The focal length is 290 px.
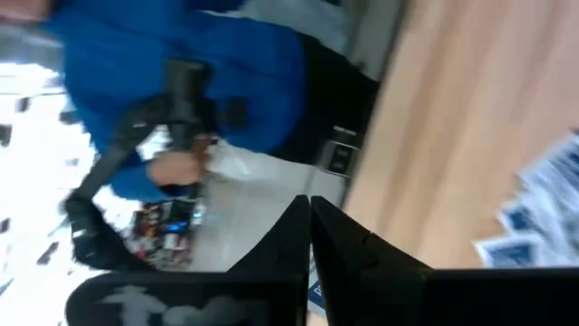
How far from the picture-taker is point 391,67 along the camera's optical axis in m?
0.404

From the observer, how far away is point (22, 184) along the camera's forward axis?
1.500m

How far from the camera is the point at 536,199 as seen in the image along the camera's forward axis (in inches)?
8.04

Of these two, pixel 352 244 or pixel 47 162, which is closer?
pixel 352 244

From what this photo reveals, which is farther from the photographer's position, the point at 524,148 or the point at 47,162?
the point at 47,162

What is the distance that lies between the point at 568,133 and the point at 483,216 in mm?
84

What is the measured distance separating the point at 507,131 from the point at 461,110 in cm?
5.3

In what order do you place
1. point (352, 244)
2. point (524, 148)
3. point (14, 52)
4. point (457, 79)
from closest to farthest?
1. point (352, 244)
2. point (524, 148)
3. point (457, 79)
4. point (14, 52)

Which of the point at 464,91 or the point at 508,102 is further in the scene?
the point at 464,91

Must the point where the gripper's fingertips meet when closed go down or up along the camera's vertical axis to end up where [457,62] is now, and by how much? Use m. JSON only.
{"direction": "up", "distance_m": 0.123}

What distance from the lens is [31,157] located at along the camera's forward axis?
4.827 feet

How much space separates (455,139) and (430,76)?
89 millimetres

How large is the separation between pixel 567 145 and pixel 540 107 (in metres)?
0.038

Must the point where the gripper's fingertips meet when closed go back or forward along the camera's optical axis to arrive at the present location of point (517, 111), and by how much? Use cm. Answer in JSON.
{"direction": "forward", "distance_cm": 12.9}

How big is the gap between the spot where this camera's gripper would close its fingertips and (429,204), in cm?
23.1

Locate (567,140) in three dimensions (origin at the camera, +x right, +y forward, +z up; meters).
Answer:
(0.195, 0.203, 0.015)

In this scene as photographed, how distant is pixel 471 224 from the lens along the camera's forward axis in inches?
9.95

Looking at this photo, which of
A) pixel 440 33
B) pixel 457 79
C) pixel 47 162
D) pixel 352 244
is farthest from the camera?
pixel 47 162

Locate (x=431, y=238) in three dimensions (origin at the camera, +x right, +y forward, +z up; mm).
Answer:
(140, 287, -74)

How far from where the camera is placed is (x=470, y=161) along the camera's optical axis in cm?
26.6

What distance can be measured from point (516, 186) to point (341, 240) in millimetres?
224

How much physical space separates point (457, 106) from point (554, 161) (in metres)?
0.105

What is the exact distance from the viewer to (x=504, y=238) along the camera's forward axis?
22.6cm

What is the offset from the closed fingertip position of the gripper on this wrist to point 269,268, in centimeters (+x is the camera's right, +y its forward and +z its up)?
(-1.4, -5.0, -0.3)

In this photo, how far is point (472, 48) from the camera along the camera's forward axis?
0.291 m

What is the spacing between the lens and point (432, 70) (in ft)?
1.094

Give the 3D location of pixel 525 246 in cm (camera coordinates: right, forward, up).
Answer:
(17.2, 21.2, -6.1)
